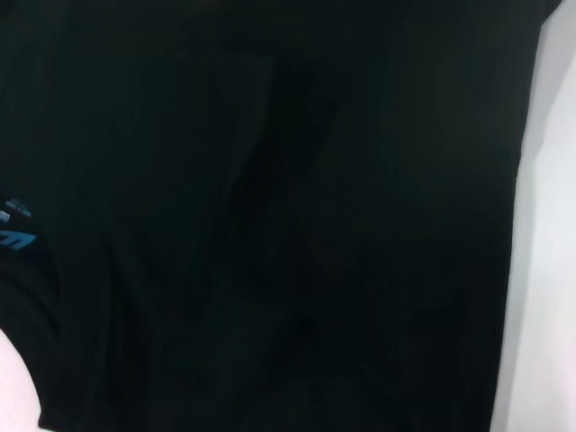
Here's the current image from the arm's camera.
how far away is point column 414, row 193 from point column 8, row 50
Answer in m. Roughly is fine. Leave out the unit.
0.24

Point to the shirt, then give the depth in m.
column 271, row 226, 0.23 meters

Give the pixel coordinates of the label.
column 16, row 229

